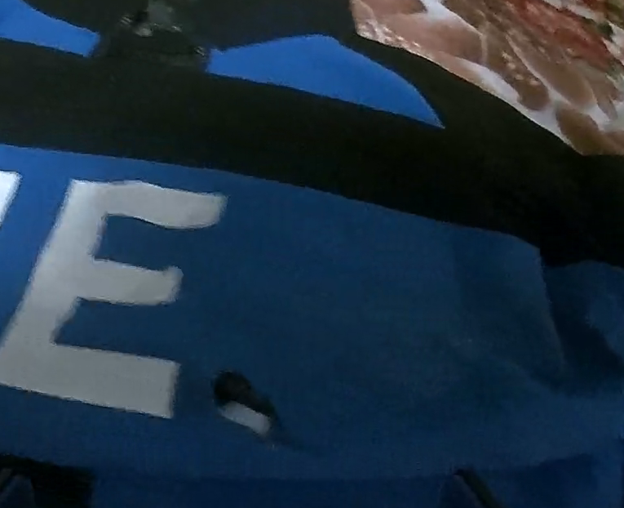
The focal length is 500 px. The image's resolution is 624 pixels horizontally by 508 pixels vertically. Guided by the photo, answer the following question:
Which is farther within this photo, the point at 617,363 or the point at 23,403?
the point at 617,363

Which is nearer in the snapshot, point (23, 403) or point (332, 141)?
point (23, 403)

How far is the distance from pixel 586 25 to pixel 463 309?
0.488 m

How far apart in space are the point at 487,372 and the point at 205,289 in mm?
122

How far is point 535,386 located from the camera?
7.74 inches

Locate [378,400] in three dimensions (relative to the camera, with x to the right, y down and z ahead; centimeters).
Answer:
(2.6, 5.5, 18.6)

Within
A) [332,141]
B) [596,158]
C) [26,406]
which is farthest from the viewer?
[596,158]

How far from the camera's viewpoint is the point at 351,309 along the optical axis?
0.671 ft

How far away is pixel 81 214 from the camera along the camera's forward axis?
0.661 feet

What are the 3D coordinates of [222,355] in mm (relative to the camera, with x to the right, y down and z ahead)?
(-33, 38, 182)

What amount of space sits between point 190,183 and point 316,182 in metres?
0.058

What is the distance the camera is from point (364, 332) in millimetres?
200

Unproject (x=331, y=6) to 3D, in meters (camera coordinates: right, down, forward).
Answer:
(0.018, -0.168, 0.311)

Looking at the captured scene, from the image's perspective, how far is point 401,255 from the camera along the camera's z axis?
0.223 meters

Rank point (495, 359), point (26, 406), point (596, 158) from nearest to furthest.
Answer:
point (26, 406) < point (495, 359) < point (596, 158)

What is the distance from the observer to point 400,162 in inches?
9.82

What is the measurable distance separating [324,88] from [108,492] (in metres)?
0.224

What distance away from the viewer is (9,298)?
17.5cm

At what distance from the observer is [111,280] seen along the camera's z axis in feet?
0.618

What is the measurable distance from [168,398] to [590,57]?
51.6 cm

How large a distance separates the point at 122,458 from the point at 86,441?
15mm

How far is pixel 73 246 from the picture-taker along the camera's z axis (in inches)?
7.58

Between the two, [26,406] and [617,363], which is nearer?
[26,406]
